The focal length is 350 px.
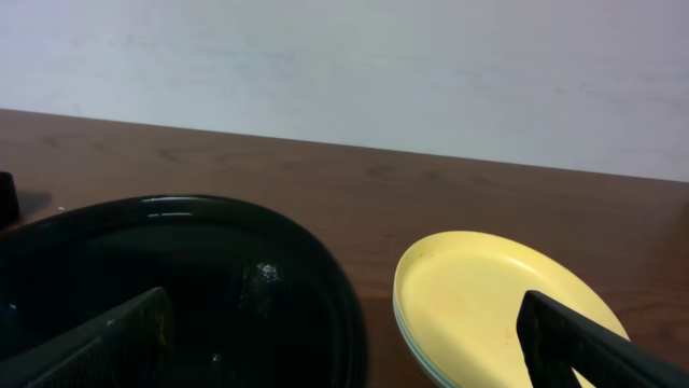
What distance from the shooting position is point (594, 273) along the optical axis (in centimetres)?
37.9

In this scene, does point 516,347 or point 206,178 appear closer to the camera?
point 516,347

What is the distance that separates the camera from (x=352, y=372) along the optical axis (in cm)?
25.4

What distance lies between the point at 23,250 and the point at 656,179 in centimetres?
89.8

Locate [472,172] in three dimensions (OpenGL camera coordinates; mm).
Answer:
(216, 32, -578)

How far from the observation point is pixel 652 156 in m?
0.581

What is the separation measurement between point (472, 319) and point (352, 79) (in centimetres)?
40.1

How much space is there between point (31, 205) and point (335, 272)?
0.379 metres

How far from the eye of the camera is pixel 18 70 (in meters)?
0.611

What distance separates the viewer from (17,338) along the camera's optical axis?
0.263 meters

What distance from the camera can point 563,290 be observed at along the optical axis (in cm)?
32.5

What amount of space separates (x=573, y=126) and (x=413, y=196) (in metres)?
0.308

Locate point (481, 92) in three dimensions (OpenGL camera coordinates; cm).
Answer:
(22.4, 16.0, -55.5)

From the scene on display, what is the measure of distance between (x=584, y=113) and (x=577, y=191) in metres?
0.126

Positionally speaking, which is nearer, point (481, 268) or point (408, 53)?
point (481, 268)

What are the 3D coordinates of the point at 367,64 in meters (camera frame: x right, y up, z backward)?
(0.041, 0.202, -0.548)

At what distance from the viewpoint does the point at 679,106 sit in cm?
53.8

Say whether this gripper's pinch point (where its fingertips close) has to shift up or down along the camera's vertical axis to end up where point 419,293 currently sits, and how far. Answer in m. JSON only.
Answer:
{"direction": "down", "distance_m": 0.057}

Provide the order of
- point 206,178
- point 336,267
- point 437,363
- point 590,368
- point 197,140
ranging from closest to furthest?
point 590,368
point 437,363
point 336,267
point 206,178
point 197,140

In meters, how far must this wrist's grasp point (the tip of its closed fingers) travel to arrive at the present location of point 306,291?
0.239

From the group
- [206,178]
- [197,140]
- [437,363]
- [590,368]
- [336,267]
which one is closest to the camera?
[590,368]

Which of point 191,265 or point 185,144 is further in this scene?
point 185,144

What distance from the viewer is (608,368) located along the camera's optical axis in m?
0.069

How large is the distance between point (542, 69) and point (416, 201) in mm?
288

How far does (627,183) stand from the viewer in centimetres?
58.5

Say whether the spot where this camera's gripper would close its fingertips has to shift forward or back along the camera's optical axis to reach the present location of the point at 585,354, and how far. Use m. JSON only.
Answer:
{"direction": "back", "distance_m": 0.020}

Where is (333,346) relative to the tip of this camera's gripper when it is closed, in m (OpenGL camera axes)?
(-0.006, -0.087, -0.182)
